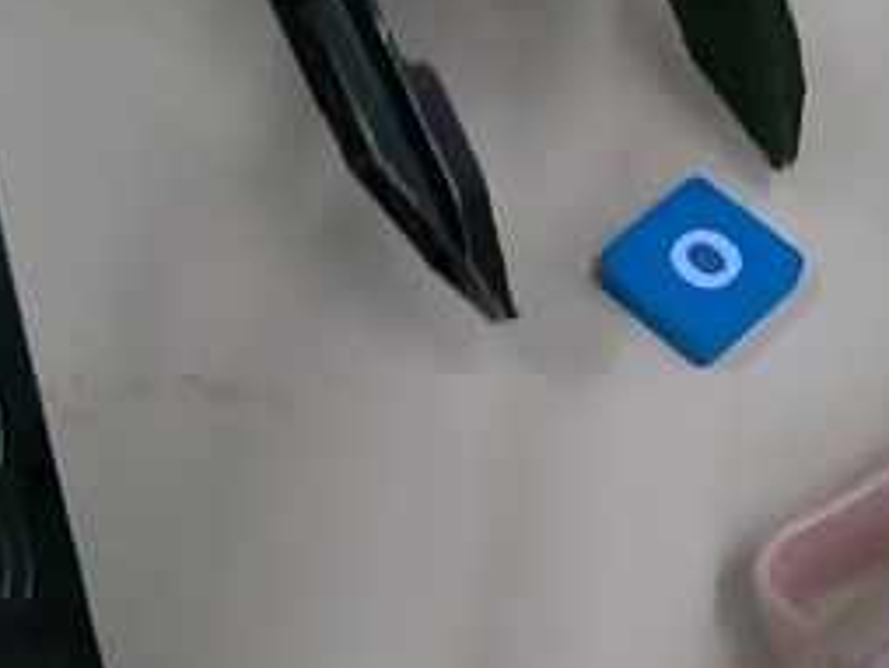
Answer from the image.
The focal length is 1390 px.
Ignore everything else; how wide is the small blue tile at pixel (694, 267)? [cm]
3.2 cm
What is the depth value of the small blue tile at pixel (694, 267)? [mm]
279 mm
